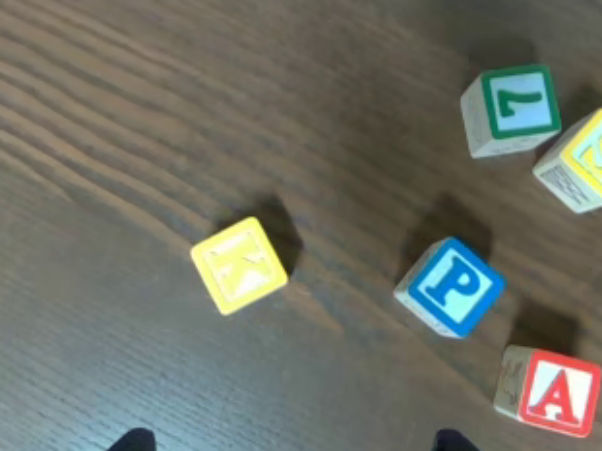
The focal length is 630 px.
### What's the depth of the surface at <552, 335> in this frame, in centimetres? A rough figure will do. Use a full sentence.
From where the picture was taken, the surface at <552, 335> is about 28 cm away.

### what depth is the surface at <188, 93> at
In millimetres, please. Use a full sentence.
The surface at <188, 93> appears at a camera distance of 290 mm.

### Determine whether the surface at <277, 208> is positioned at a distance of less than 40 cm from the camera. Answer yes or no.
Yes

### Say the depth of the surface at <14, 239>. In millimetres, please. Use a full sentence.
The surface at <14, 239> is at a depth of 278 mm.

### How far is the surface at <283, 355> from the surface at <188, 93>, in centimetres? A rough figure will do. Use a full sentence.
Measured point to point, the surface at <283, 355> and the surface at <188, 93> are 13 cm apart.

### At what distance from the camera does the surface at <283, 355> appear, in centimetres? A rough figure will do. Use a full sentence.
The range from the camera to the surface at <283, 355> is 28 cm.

